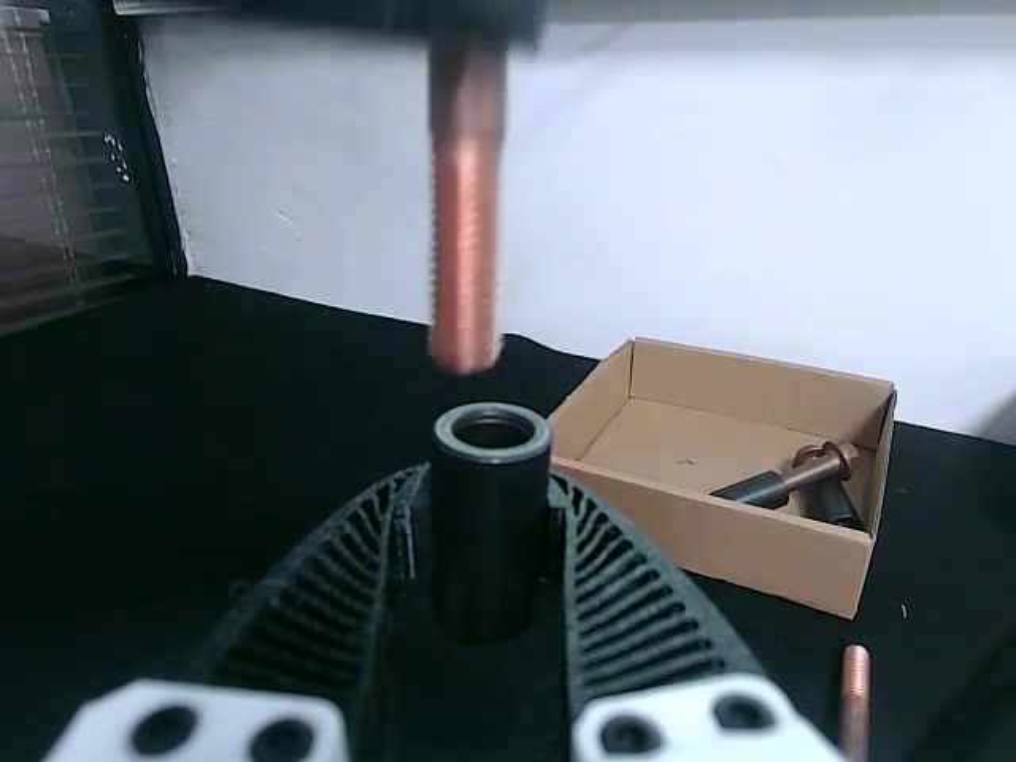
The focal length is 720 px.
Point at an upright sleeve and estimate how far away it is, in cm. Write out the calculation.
Location: (491, 540)
Edges: (490, 404), (490, 642)
Size in pixels = 642 − 404 = 238 px
True size ≈ 4.1 cm
Depth = focal length × true size ÷ size in pixels = 720 × 4.1 ÷ 238 = 12.4 cm
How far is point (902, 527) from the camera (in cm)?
33.9
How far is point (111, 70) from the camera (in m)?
0.635
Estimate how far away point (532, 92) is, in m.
0.484
